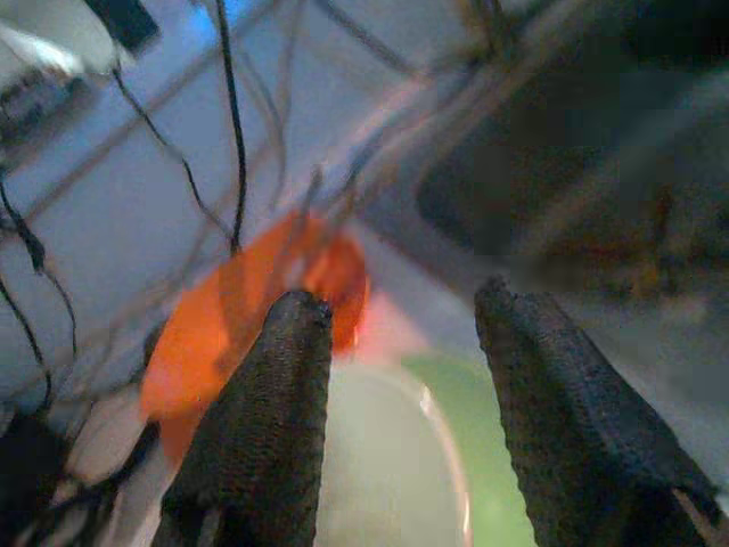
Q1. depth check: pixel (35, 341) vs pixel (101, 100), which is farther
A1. pixel (35, 341)

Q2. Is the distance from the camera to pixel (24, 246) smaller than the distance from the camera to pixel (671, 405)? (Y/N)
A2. N

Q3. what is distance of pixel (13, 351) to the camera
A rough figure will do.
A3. 0.49 metres

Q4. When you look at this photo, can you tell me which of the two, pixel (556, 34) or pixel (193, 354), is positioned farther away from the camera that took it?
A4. pixel (556, 34)

